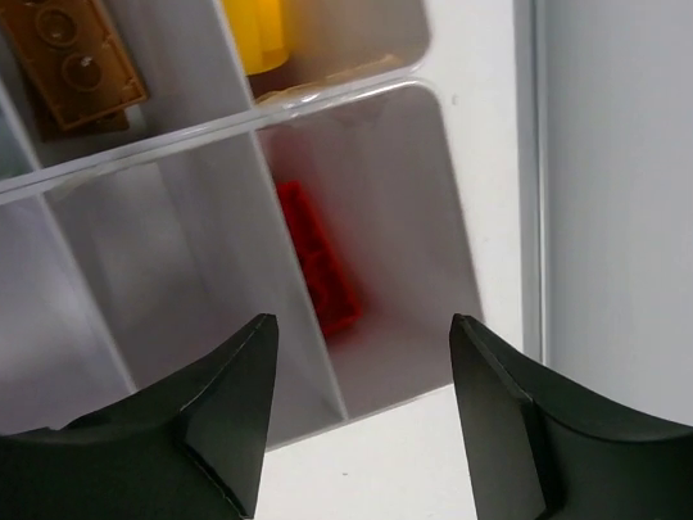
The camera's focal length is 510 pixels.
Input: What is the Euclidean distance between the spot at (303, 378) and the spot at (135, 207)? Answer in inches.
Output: Just about 4.3 in.
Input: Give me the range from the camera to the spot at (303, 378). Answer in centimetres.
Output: 17.1 cm.
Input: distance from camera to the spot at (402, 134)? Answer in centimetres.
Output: It's about 15.4 cm away.
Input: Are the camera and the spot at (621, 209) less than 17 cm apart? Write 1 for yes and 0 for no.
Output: 0
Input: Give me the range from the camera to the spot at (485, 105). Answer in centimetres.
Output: 33.1 cm or so.
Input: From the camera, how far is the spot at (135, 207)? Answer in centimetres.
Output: Depth: 22.0 cm.
